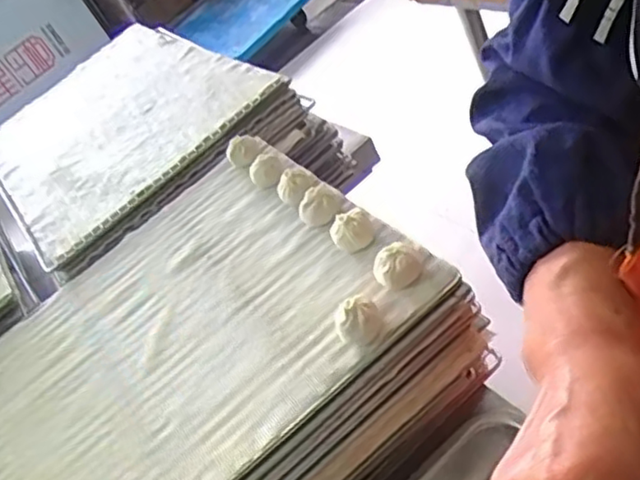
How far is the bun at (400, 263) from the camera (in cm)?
57.7
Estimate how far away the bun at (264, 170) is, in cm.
77.2
